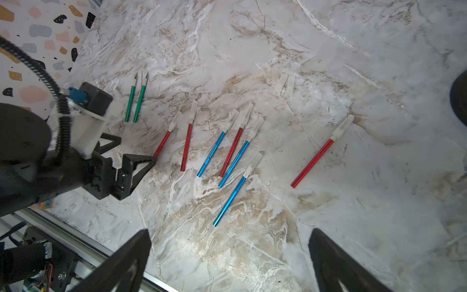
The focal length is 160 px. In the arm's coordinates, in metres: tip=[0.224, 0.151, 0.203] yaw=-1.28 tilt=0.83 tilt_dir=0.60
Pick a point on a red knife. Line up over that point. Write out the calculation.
Red knife: at (163, 143)
Where the gripper would land: (266, 216)
Error right in the picture ~ -0.214 m
Error up in the picture ~ 0.133 m
Picture right, in the arm's axes = (cos(yaw), sin(yaw)) = (cos(-1.28), sin(-1.28)) = (0.287, -0.958)
Picture up, in the arm's axes = (-sin(yaw), cos(yaw)) = (0.958, 0.287)
Move = error right * picture right + error up * picture up = -0.214 * (0.287, -0.958) + 0.133 * (0.958, 0.287) = (0.066, 0.243) m
Target = tip + move = (0.224, 0.151) + (0.066, 0.243) = (0.290, 0.394) m
Length of the move = sqrt(0.066**2 + 0.243**2) = 0.252 m
Already lined up (within 0.02 m)? 0.252 >= 0.02, so no
